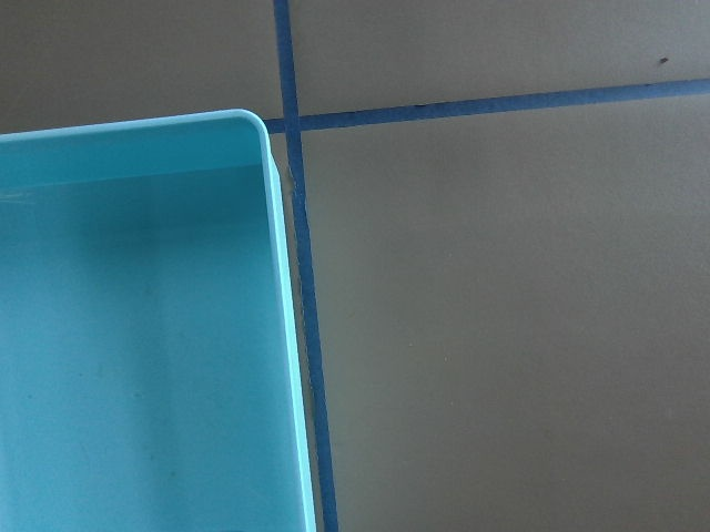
how about pixel 620,108, is it farther than 50 cm from the camera Answer: no
Report the depth value at pixel 350,34. Answer: 35.1 cm
What is the direct line distance between pixel 620,108 and pixel 608,26? Answer: 5.7 cm
what's the real distance pixel 121,54 to pixel 234,231 Answer: 14.2 cm
Length of the straight line joining pixel 394,201 and pixel 350,34? Answer: 11.8 cm
Depth of pixel 394,201 from the viewer? Answer: 35.8 cm
